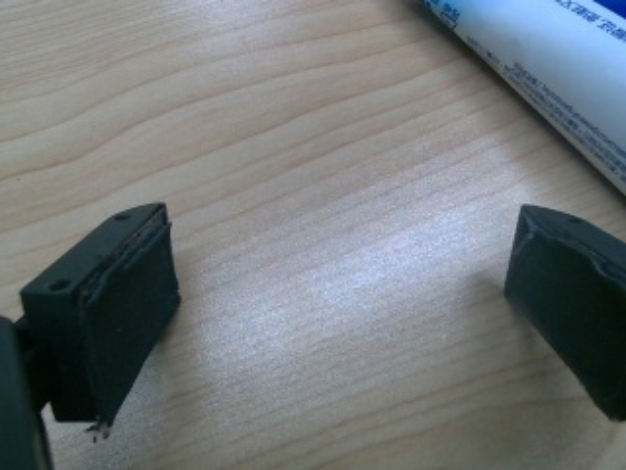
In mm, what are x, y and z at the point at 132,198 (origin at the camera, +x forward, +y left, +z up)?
(115, 49, 10)

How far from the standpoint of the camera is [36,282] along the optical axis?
0.204ft

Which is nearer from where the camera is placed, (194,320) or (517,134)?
(194,320)

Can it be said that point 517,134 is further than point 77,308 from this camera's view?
Yes

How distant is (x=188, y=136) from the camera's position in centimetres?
12.3

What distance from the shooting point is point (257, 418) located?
3.66 inches

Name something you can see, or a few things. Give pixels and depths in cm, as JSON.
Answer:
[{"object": "tube", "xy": [615, 108], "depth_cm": 10.3}]

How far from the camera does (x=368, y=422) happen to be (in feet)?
0.305

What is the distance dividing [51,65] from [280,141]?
7.9cm

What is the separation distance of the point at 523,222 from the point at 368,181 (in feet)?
0.143

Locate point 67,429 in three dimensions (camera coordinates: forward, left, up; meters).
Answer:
(0.091, 0.053, -0.042)

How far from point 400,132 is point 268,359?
0.074 m

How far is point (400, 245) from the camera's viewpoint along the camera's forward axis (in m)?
0.110

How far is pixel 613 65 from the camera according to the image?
103mm

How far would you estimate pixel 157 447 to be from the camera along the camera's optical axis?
90 millimetres

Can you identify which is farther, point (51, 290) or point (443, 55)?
point (443, 55)

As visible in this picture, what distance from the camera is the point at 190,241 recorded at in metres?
0.110

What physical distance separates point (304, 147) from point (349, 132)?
0.014 metres
